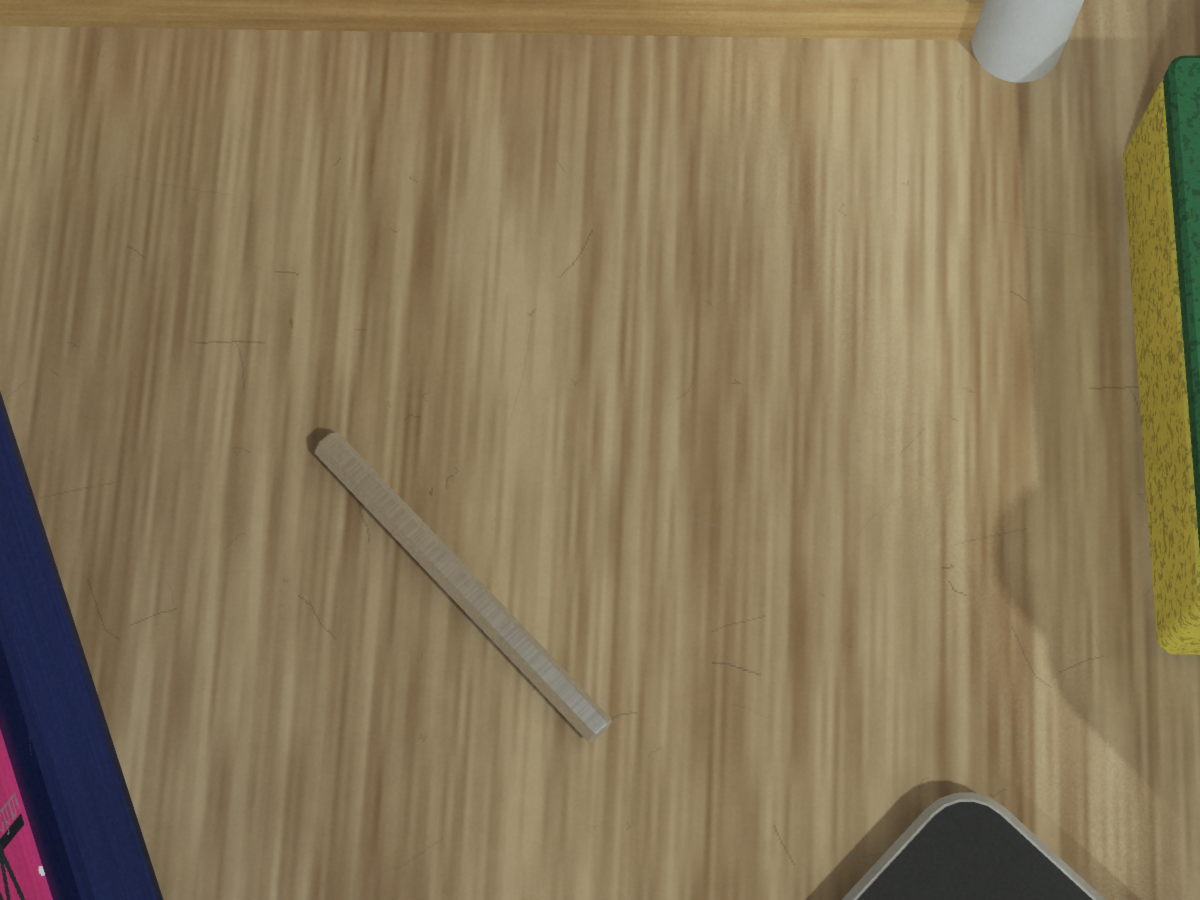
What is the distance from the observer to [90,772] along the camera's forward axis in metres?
0.242

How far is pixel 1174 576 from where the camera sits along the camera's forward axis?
1.442ft

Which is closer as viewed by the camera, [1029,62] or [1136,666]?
[1136,666]

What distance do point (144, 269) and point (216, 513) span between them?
0.052m

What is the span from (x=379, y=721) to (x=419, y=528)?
0.037m

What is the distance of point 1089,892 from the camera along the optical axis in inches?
16.99

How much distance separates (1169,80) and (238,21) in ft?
0.601

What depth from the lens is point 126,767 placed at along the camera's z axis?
0.443m

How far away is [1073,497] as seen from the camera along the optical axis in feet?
1.519

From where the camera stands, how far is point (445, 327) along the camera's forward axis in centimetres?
47.1

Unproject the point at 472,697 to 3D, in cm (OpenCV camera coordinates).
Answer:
(-2.4, 4.6, 44.9)

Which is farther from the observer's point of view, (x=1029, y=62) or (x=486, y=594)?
(x=1029, y=62)

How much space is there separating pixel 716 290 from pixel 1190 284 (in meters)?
0.093

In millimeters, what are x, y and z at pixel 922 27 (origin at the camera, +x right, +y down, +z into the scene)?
(65, -85, 488)

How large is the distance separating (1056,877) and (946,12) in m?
0.171

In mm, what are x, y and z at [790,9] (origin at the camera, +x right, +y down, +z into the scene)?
(38, -87, 481)

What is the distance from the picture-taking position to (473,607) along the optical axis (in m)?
0.449

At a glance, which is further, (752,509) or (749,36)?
(749,36)

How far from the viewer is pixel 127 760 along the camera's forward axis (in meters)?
0.444

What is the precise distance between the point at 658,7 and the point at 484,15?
0.115 ft

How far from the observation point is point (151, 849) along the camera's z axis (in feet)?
1.440
